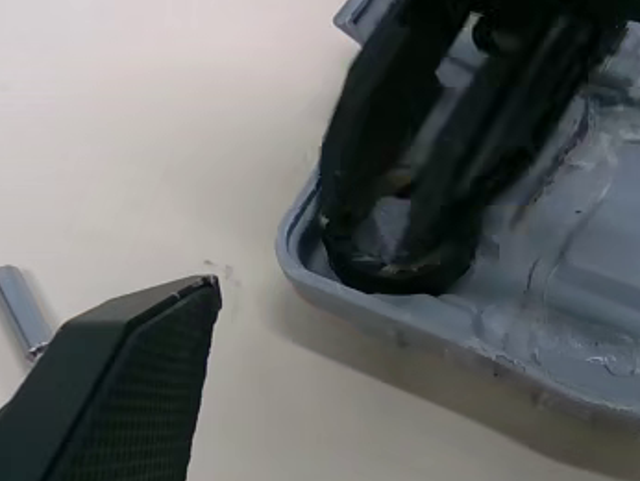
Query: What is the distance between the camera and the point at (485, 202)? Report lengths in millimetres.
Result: 180
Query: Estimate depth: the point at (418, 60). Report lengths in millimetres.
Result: 179
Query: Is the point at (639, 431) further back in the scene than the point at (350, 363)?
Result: no
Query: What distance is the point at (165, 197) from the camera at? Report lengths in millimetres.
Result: 245
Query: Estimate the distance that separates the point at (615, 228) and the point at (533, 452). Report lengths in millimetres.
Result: 69
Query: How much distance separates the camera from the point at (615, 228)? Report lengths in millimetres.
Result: 202
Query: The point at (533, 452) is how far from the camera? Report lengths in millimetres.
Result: 176
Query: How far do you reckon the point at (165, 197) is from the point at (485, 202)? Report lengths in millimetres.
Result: 112
